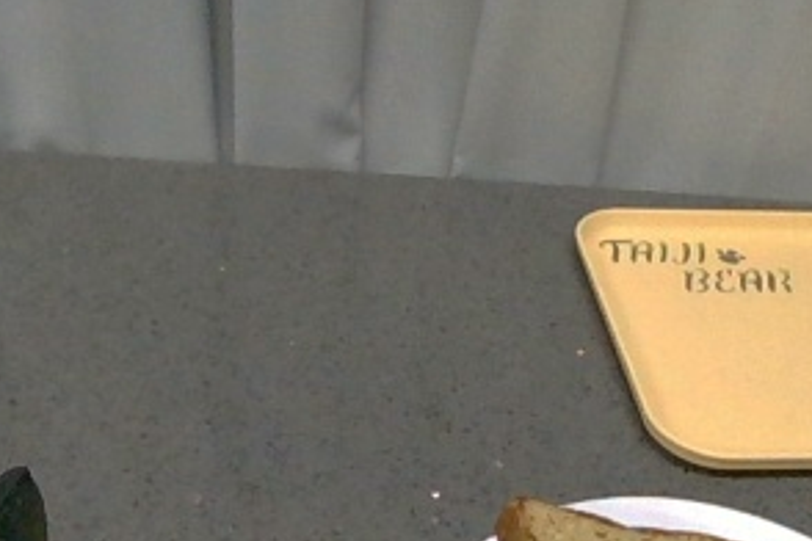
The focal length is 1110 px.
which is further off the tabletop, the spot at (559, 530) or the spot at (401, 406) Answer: The spot at (559, 530)
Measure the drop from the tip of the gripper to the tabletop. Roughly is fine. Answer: 25 cm
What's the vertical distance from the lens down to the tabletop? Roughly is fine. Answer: 32 cm
